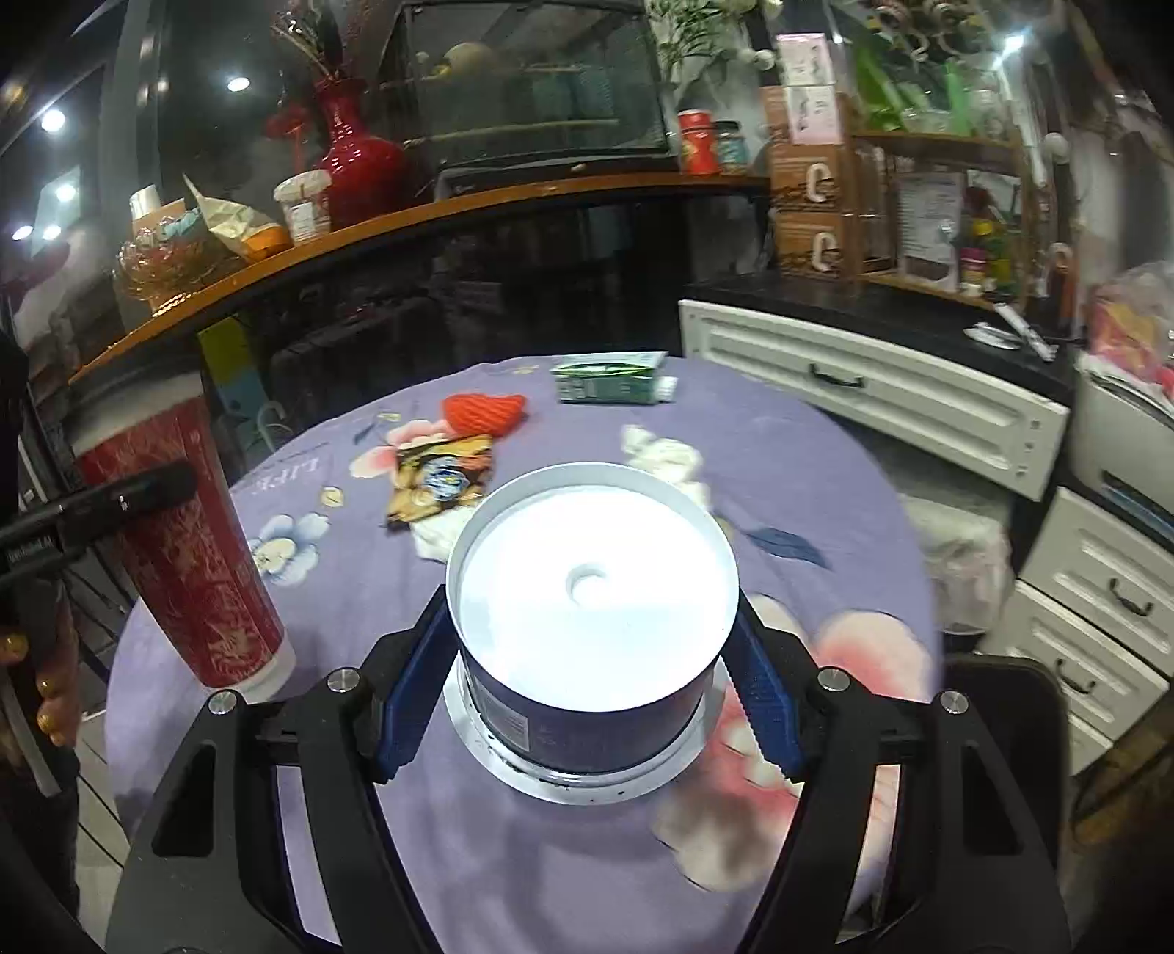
### What distance is there between the round table located at [844, 470] and the snack bag located at [441, 485]?
about 339 mm

### Measure the width of the green carton located at [610, 379] from the image.
about 56 mm

### How much does the green carton located at [610, 379] measure along its longest side?
about 134 mm

### From this vantage point, how far off is the red vase located at [353, 162]?
about 654 mm

### Estimate the distance between the camera and the round table located at [844, 470].
about 322 mm

### Give me the range from the camera to the snack bag located at [441, 485].
about 377 mm

### Out of the upturned blue paper cup located at [588, 632] and the green carton located at [610, 379], which one is the farther away?
the green carton

